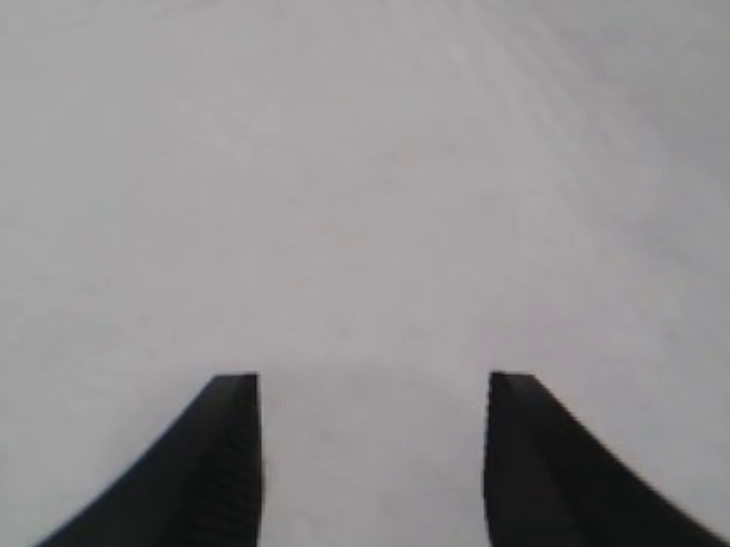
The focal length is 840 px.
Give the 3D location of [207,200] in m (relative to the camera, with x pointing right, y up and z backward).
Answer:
(-0.045, 0.021, -0.238)

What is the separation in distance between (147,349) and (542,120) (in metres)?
0.134

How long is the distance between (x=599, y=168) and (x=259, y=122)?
10.3 cm

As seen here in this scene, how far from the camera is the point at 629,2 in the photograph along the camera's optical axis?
28.7cm

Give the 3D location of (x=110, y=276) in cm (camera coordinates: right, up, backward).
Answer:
(-6.7, -0.1, -22.4)

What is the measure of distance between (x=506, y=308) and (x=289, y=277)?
0.058m

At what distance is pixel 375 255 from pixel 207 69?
8.9 centimetres

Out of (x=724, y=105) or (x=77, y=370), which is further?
(x=724, y=105)

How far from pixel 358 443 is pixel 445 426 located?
0.021m

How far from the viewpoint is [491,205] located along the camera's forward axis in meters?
0.238

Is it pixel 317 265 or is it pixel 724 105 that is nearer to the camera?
pixel 317 265

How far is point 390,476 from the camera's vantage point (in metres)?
0.196

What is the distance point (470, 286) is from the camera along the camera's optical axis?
224 mm

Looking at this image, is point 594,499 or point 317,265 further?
point 317,265

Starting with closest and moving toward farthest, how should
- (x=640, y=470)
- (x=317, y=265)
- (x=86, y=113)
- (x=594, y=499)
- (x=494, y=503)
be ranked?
(x=594, y=499) → (x=494, y=503) → (x=640, y=470) → (x=317, y=265) → (x=86, y=113)

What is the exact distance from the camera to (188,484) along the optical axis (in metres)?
0.088

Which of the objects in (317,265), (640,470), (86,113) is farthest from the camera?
(86,113)

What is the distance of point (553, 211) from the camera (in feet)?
0.780

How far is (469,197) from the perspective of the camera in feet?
0.788

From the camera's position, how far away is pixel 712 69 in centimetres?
26.9

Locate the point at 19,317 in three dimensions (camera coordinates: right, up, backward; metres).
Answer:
(-0.088, -0.011, -0.217)

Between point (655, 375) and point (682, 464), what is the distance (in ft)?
0.073

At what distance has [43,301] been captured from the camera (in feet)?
0.721
